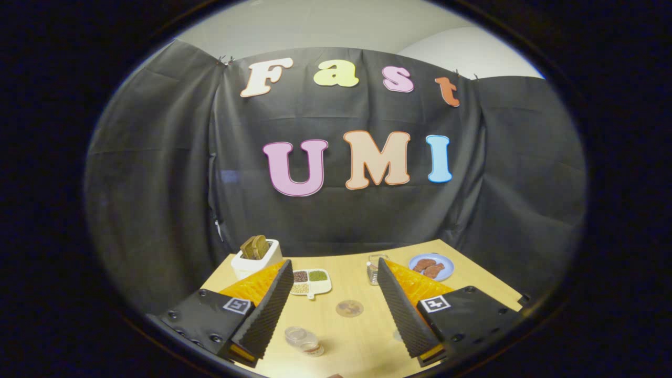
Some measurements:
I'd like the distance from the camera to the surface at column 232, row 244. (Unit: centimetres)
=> About 80.9 cm
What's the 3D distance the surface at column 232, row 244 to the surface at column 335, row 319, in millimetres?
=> About 754 mm
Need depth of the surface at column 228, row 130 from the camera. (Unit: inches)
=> About 27.7 in
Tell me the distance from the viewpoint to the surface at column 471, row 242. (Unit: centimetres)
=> About 91.9 cm
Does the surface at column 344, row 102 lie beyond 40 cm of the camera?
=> Yep
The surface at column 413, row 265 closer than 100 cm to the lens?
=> Yep
